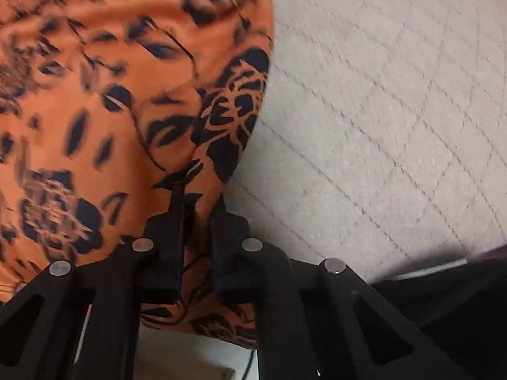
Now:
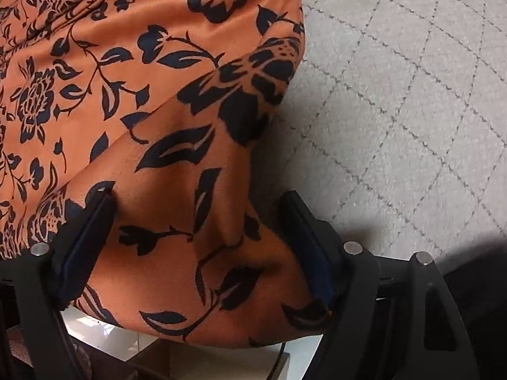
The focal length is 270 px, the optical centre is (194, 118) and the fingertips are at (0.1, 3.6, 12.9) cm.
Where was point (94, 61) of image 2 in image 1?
[79, 41]
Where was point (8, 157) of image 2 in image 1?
out of view
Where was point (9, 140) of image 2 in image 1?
out of view
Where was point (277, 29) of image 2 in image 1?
[254, 40]
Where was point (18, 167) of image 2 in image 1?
out of view
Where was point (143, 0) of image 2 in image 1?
out of view
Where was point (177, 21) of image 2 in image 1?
[165, 16]
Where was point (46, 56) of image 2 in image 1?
[30, 33]
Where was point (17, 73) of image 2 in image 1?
out of view
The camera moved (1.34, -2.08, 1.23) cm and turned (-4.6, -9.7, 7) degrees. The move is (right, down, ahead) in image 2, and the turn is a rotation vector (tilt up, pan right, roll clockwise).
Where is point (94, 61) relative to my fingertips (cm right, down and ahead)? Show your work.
Same point in image 1: (79, 41)
Lens distortion: too large to triangulate
Depth by eye ≈ 19.0 cm
Right of the camera ≈ -7.5 cm
Down from the camera ≈ -4.3 cm
Offset = (right, down, depth) - fingertips = (-7.5, -4.3, 19.0) - (0.1, 3.6, 12.9) = (-7.6, -7.9, 6.1) cm
If I closed now, would that point be between the fingertips? no
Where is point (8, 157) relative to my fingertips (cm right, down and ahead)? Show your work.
Same point in image 1: out of view, so can't triangulate
Depth by eye ≈ 22.5 cm
Right of the camera ≈ -18.8 cm
Down from the camera ≈ 4.0 cm
Offset = (right, down, depth) - fingertips = (-18.8, 4.0, 22.5) - (0.1, 3.6, 12.9) = (-18.9, 0.4, 9.6) cm
If I closed now, would that point be between the fingertips? no
